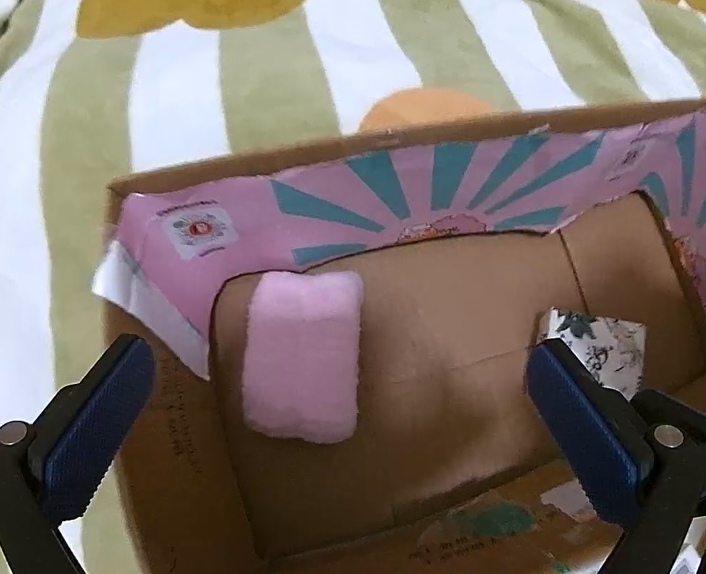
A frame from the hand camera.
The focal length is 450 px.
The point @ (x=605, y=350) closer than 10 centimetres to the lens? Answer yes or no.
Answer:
No.
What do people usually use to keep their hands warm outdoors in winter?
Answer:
Gloves or mittens
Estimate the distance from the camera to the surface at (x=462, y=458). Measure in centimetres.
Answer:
Estimated at 20.6 centimetres.
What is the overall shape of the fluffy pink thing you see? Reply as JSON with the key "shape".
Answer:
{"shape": "rectangular"}
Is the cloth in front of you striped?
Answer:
Yes, it has green and white stripes.
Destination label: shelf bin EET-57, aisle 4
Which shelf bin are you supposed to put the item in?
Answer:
Shelf bin EET-57
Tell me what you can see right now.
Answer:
An open cardboard box with a fluffy pink object and a small floral-patterned item inside sits on a striped cloth, with my two gripper fingers in the foreground.
